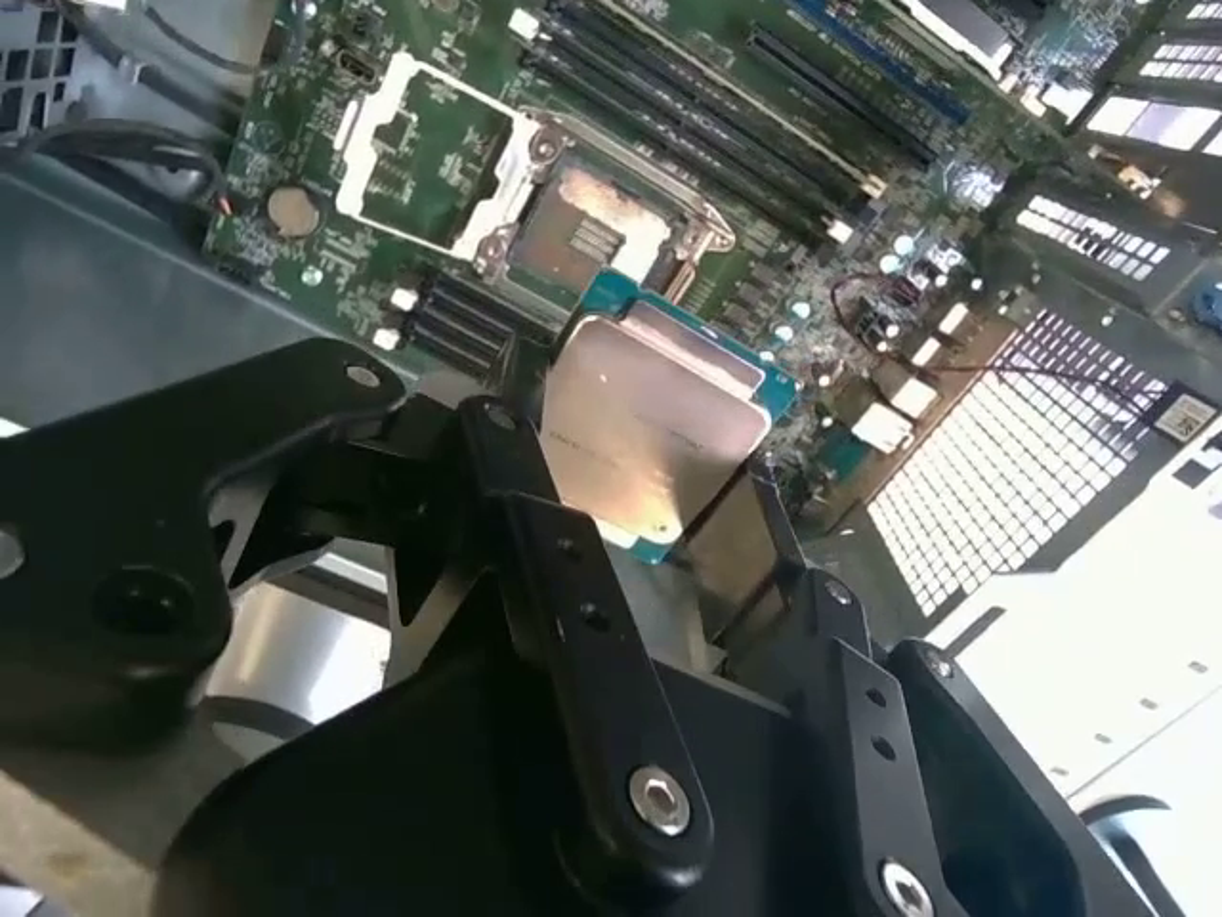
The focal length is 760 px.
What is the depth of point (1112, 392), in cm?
24.6
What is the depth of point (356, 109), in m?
0.259
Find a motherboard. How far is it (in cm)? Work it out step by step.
Position in the image: (791, 167)
Edges: (209, 236), (980, 236)
Size in the image = 980 - 209 = 771 px
Physical size ~ 32.7 cm
Depth = focal length * physical size / size in the image = 760 * 32.7 / 771 = 32.2 cm
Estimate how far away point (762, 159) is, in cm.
30.0
